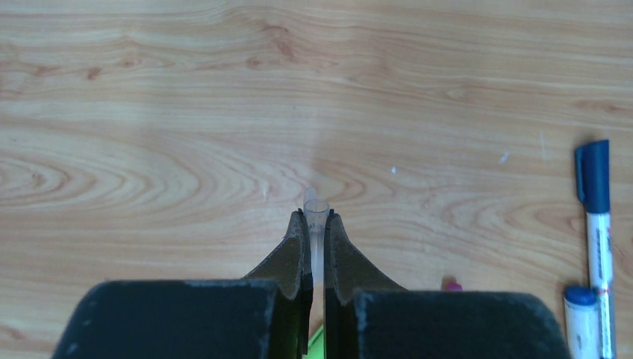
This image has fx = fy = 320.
Question: how long is the thing, the blue cap seen at (592, 153)
Give it in inches.
Answer: 1.6 in.

